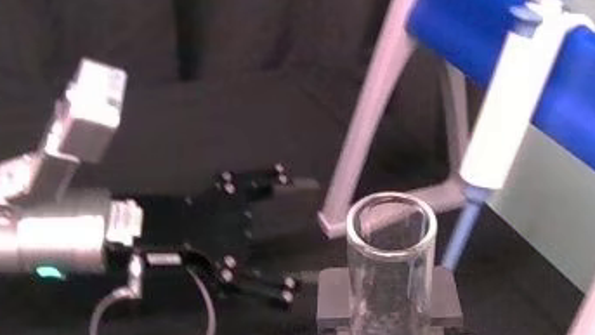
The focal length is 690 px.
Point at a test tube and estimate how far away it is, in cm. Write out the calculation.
Location: (391, 224)
Endpoints: (351, 310), (429, 310)
Size in the image = 429 - 351 = 78 px
True size ~ 1.6 cm
Distance = focal length * true size / size in the image = 690 * 1.6 / 78 = 14.2 cm
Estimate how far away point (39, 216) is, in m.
0.43
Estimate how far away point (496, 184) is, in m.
0.44
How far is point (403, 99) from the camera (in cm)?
101.5
